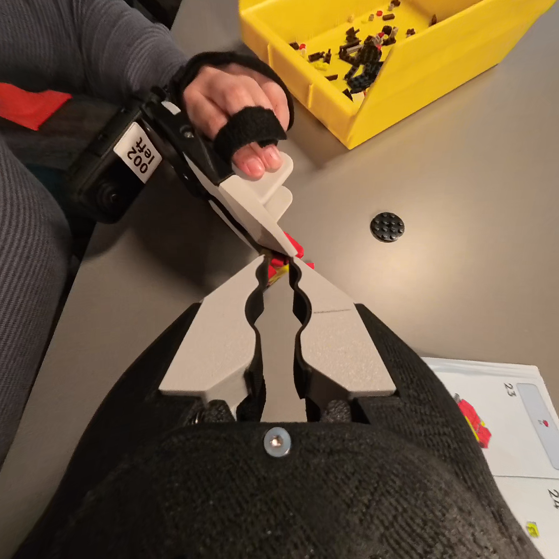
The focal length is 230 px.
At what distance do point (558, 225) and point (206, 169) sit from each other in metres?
0.343

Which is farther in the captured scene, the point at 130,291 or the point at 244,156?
the point at 130,291

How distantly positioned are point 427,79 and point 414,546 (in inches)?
13.28

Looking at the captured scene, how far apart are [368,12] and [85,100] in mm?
1644

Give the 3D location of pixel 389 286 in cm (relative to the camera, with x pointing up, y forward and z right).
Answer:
(-0.7, 22.0, 10.3)

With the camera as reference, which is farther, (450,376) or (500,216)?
(500,216)

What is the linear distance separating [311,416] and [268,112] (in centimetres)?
22.1

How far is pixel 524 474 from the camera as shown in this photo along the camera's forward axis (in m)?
0.159

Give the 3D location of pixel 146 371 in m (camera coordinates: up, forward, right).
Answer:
(-0.027, 0.069, -0.039)

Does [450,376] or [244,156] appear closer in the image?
[244,156]

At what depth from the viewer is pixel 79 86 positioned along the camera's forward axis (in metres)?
0.267

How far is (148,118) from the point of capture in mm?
170

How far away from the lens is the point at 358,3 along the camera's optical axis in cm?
32.9

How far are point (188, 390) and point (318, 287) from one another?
0.065 metres

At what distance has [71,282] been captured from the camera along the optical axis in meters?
0.233

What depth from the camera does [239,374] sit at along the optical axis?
68 mm

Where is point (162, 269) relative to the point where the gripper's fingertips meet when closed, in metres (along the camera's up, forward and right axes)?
(-0.004, 0.072, -0.112)

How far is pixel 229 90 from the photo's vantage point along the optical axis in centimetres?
15.4

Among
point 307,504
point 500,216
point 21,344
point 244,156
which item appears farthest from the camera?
point 500,216

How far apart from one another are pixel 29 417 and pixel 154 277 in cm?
14.1

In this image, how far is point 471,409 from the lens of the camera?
0.177 m

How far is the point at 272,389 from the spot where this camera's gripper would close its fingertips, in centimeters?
11.1

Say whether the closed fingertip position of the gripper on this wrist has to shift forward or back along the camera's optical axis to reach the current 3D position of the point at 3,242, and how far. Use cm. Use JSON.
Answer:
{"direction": "forward", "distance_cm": 1.8}

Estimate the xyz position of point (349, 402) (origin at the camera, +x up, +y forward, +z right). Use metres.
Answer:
(-0.033, 0.062, 0.019)

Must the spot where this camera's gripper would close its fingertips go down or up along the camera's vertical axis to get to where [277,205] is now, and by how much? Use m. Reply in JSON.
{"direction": "up", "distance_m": 0.049}

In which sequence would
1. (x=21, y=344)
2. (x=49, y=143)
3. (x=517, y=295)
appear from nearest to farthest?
(x=21, y=344) < (x=517, y=295) < (x=49, y=143)

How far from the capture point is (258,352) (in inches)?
3.00
